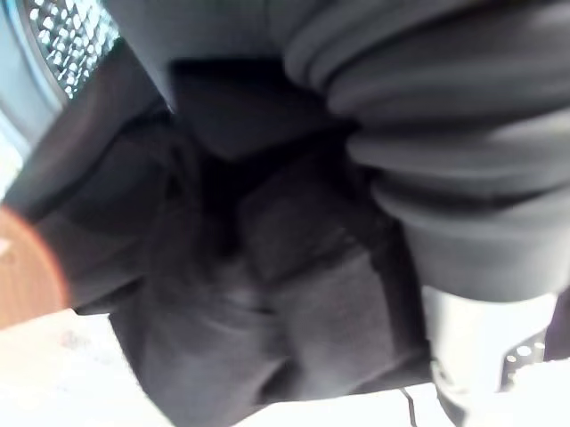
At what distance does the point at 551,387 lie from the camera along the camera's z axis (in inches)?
5.88

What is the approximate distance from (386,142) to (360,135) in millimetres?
12

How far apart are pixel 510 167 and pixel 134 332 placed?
0.213m

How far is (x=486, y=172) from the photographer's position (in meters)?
0.079

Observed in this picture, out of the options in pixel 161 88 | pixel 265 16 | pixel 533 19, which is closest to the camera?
pixel 533 19

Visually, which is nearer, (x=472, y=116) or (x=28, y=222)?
(x=472, y=116)

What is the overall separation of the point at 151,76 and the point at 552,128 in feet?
0.514

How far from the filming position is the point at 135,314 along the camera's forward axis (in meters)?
0.185

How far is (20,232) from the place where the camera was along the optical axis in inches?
4.73

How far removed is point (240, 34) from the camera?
10.7 cm

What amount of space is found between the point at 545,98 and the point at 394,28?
0.137 ft

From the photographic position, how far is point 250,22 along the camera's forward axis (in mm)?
102

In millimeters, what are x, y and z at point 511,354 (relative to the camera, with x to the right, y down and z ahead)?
(95, 54, 120)

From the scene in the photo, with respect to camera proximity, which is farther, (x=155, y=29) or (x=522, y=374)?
(x=155, y=29)

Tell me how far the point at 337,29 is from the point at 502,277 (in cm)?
9.8

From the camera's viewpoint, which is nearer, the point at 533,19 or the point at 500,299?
the point at 533,19

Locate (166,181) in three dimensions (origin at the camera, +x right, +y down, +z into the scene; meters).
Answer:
(-0.065, -0.026, 0.147)

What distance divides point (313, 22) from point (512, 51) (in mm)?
54

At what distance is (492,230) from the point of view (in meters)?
0.088

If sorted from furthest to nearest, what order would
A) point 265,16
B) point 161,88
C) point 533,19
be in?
point 161,88 → point 265,16 → point 533,19

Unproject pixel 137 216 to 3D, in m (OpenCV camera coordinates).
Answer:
(-0.082, -0.007, 0.149)

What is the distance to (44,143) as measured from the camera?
0.108 m

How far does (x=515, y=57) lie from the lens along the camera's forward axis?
6.4 cm
